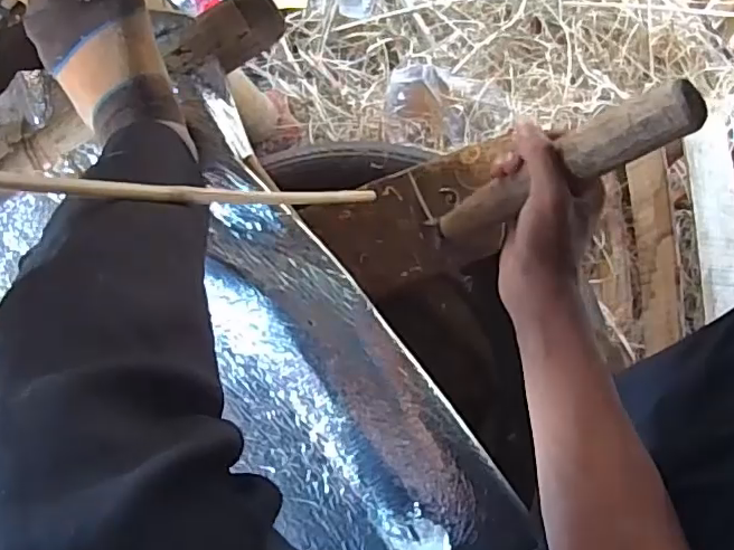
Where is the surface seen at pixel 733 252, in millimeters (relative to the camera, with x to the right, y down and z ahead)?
(469, -37, 792)

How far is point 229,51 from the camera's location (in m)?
0.588

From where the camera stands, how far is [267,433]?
0.551 m

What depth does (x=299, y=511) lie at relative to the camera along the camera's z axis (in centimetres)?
54.6

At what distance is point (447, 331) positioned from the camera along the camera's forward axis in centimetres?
80.3

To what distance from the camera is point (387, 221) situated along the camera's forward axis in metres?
0.708

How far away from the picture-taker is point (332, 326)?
1.817ft

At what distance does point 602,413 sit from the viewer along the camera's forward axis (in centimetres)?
38.9

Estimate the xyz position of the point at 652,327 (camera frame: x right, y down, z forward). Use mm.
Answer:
(363, 62, 820)

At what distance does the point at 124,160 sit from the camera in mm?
415

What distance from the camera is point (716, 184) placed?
81.1cm
